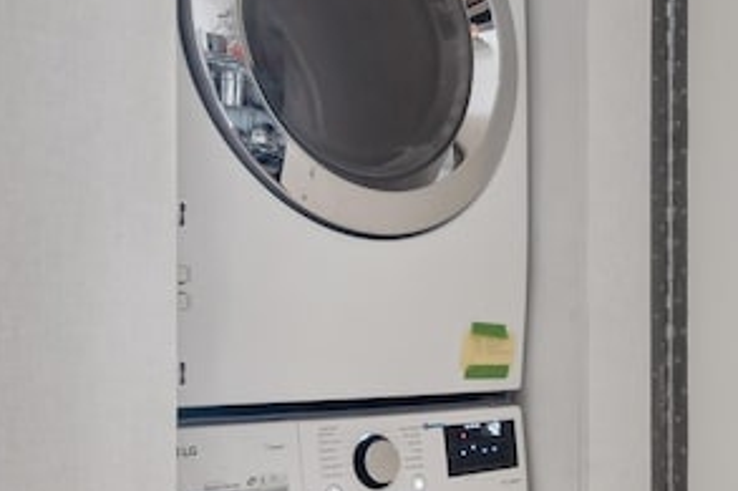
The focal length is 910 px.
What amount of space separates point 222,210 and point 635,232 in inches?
26.0

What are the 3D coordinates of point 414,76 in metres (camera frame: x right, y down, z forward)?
(0.07, -0.25, 1.35)

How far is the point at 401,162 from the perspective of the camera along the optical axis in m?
1.32

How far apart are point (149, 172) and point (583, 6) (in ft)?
2.51

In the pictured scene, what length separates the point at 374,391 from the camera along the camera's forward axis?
126 centimetres

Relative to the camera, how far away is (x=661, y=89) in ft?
4.75

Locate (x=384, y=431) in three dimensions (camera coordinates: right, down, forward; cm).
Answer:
(2, 26, 126)

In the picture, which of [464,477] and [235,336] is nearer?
[235,336]

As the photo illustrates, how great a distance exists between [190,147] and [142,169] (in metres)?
0.16

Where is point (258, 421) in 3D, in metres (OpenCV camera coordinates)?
(-0.14, 0.23, 1.16)

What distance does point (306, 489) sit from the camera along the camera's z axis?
3.83 ft

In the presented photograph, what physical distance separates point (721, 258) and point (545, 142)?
32 cm

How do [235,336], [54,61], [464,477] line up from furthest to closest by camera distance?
[464,477]
[235,336]
[54,61]

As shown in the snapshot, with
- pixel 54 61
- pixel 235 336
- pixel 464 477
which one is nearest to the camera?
pixel 54 61

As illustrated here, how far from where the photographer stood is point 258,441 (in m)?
1.14

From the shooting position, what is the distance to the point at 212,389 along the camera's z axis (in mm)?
1110

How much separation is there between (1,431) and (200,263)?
0.33 m

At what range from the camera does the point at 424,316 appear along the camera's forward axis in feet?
4.30

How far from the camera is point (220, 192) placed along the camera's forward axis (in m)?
1.11

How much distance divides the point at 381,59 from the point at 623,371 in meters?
0.59

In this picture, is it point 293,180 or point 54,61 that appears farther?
point 293,180

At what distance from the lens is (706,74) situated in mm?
1406
